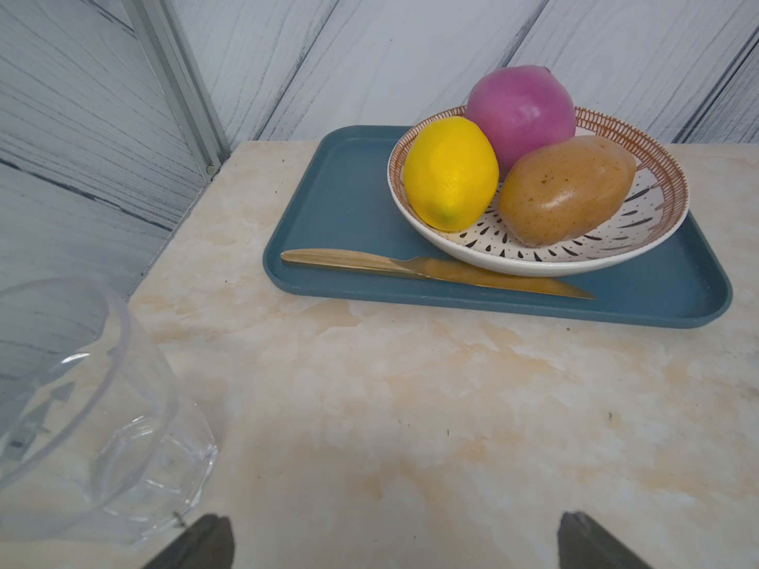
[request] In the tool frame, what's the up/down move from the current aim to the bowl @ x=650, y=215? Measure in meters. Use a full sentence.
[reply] In the gripper frame, the bowl @ x=650, y=215's up/down displacement from the approach line is 0.048 m up.
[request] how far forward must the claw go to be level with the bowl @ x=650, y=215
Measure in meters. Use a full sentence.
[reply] The bowl @ x=650, y=215 lies ahead of the gripper tips, along the gripper axis, by 0.165 m.
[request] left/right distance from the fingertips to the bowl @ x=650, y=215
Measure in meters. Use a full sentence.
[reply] With respect to the gripper tips, the lateral displacement of the bowl @ x=650, y=215 is 0.172 m right.
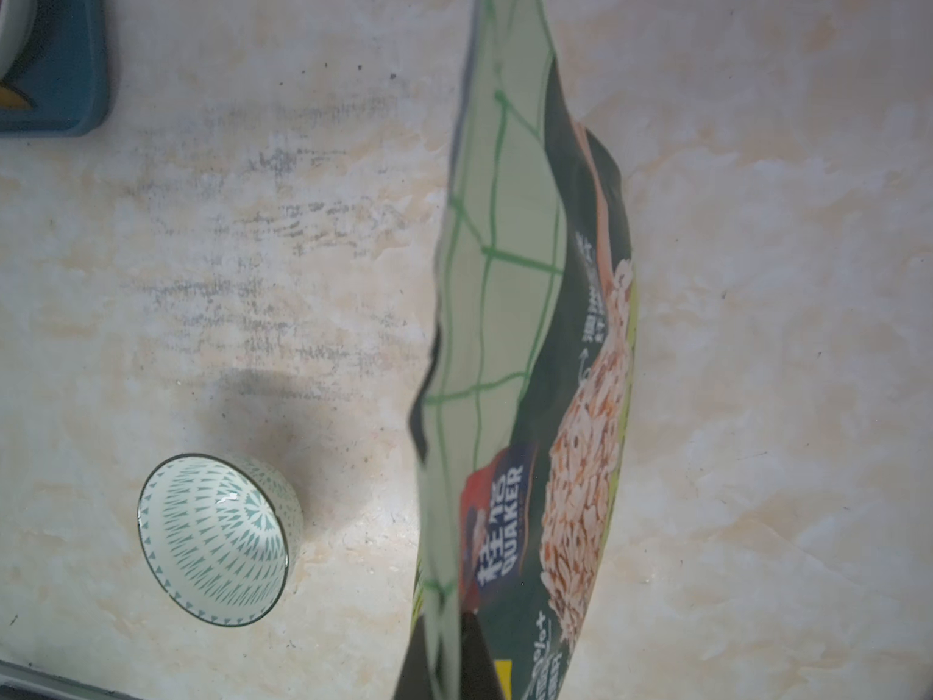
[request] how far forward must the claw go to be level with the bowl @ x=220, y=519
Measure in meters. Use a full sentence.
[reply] The bowl @ x=220, y=519 lies ahead of the gripper tips, along the gripper axis, by 0.169 m.
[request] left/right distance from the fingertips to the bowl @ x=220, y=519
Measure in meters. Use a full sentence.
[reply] With respect to the gripper tips, the lateral displacement of the bowl @ x=220, y=519 is 0.179 m left.
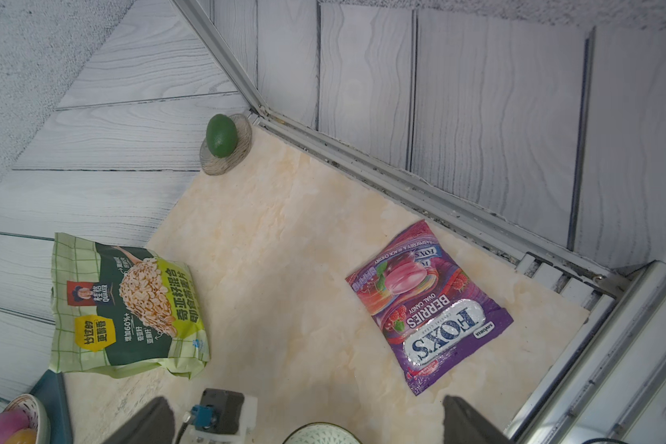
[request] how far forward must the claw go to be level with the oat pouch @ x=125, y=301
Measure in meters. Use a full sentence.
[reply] The oat pouch @ x=125, y=301 lies ahead of the gripper tips, along the gripper axis, by 0.241 m.
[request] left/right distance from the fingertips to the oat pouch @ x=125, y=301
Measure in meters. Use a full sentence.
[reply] With respect to the gripper tips, the lateral displacement of the oat pouch @ x=125, y=301 is 0.265 m left.
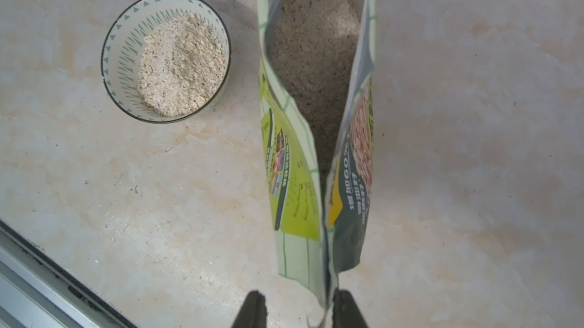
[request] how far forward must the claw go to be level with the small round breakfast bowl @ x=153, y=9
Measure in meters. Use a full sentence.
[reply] The small round breakfast bowl @ x=153, y=9 lies ahead of the gripper tips, along the gripper axis, by 0.229 m.
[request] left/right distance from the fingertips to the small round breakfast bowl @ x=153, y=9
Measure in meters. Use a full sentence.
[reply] With respect to the gripper tips, the lateral displacement of the small round breakfast bowl @ x=153, y=9 is 0.145 m left.
